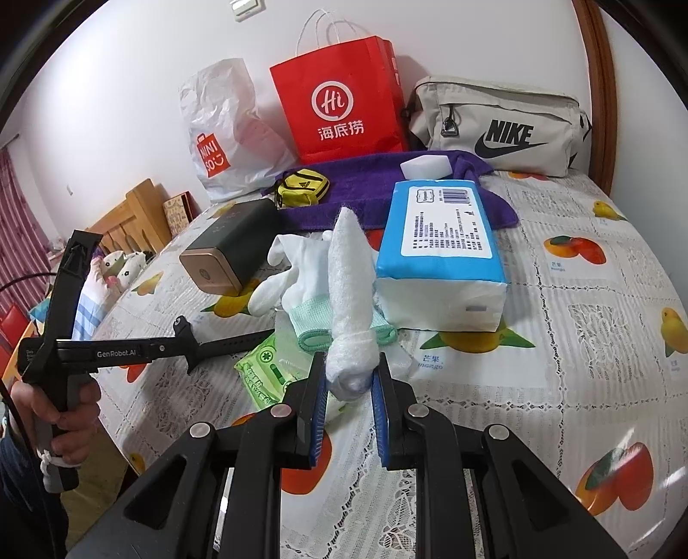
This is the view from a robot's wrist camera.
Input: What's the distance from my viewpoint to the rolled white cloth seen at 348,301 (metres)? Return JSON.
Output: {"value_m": 0.114}
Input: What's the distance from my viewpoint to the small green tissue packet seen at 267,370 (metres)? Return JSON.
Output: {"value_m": 0.168}
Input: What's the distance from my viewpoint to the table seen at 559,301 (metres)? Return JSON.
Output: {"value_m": 0.178}
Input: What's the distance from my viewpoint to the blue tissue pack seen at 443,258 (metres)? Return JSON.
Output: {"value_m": 0.166}
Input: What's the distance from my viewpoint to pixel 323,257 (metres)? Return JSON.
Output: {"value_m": 0.229}
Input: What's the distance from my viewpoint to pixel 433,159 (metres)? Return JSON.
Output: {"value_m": 0.332}
